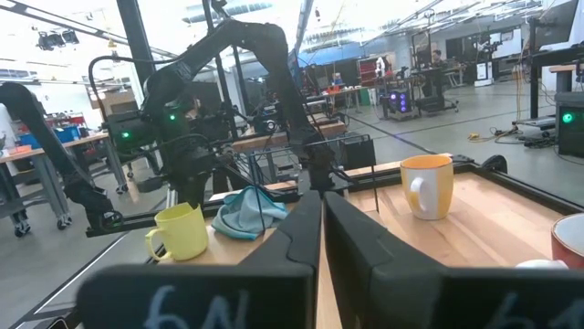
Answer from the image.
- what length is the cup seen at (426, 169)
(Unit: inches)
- about 4.8 inches
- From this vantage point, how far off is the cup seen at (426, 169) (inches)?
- about 20.1 inches
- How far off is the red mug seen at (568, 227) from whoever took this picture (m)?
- about 0.252 meters
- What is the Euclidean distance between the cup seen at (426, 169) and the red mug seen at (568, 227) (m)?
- about 0.261 meters
